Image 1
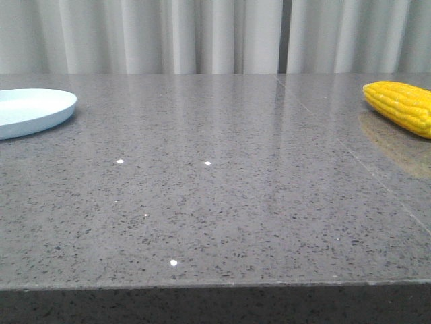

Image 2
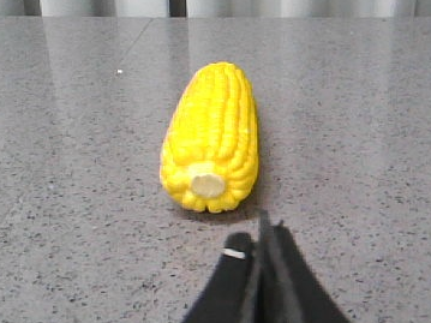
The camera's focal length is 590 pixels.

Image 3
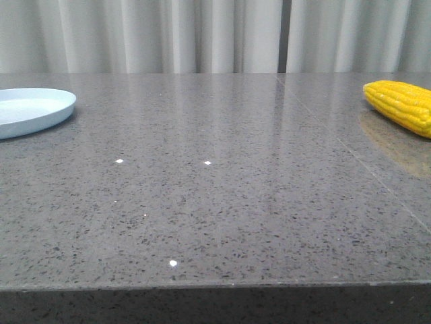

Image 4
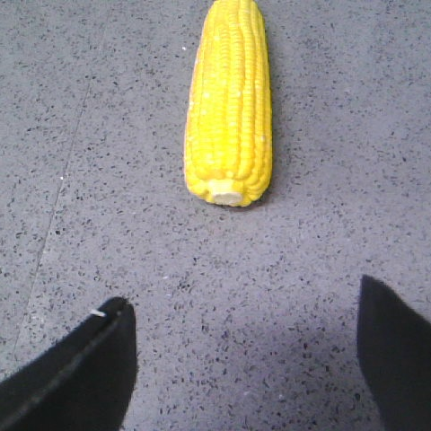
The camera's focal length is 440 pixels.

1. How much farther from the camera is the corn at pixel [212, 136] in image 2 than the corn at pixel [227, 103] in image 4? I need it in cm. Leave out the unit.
4.4
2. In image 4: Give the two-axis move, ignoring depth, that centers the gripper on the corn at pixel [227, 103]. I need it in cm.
left 1.2, up 3.7
